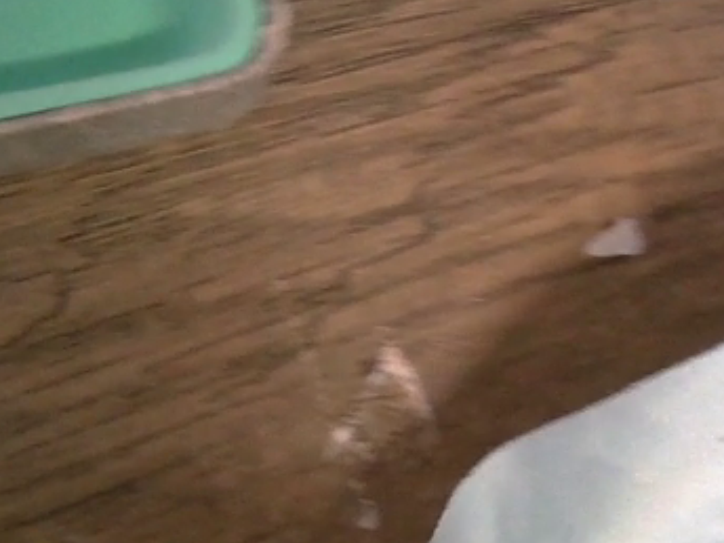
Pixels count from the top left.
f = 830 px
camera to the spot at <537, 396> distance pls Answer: 10.9 cm
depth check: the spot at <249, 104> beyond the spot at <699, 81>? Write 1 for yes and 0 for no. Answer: 0
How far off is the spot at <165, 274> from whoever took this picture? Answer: 10.4 cm
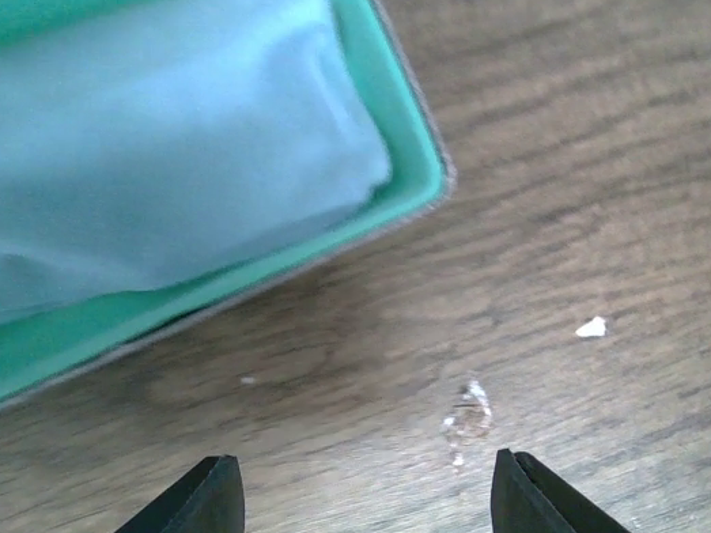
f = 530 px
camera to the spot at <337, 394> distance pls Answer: 13.8 cm
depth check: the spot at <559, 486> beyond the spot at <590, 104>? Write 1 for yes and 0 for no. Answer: 0
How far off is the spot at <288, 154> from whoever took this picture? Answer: 13.2 cm
